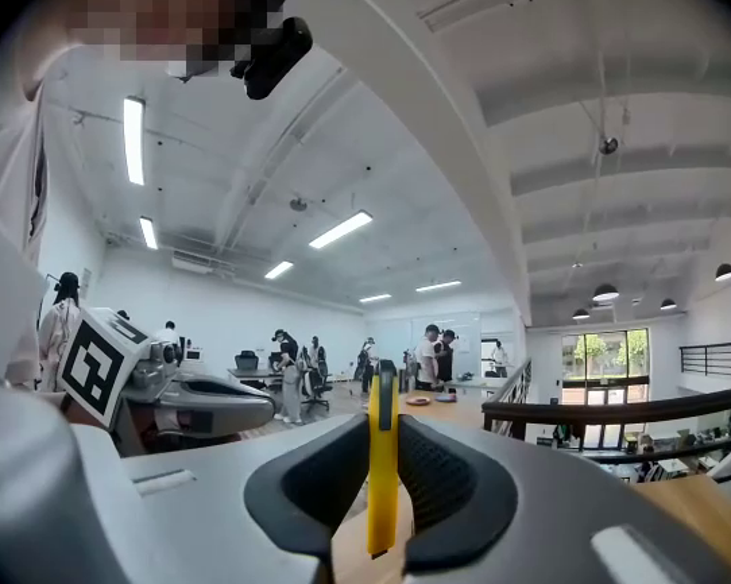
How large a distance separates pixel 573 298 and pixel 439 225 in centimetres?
530.5

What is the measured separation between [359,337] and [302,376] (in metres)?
4.14

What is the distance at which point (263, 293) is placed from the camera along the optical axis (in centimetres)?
550.2

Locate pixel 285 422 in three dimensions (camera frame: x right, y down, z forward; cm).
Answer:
(-136.6, 211.6, 288.6)

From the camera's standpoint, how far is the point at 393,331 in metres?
6.35

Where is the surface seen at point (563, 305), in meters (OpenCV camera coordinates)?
(6.162, 0.286, 4.748)

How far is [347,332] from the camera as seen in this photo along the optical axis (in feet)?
22.66

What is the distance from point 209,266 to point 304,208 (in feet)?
11.41

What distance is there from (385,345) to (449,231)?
13.407 ft

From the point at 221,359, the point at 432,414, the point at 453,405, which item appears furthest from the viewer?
the point at 221,359

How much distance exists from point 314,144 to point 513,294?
11.622 ft

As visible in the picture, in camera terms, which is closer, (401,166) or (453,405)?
(453,405)

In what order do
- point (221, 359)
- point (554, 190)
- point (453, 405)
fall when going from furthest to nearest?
point (221, 359), point (554, 190), point (453, 405)

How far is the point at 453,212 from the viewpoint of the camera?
3.36 m

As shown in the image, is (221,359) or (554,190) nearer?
(554,190)

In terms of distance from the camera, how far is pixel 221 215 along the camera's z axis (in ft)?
10.91

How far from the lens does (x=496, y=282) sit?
485.0 cm

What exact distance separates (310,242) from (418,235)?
7.511ft

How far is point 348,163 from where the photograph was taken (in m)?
2.55

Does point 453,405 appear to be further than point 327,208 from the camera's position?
No

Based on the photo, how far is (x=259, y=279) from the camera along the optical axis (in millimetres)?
5227

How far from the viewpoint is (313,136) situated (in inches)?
84.22

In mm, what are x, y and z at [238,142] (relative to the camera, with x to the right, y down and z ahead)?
(-1548, -1814, 2007)
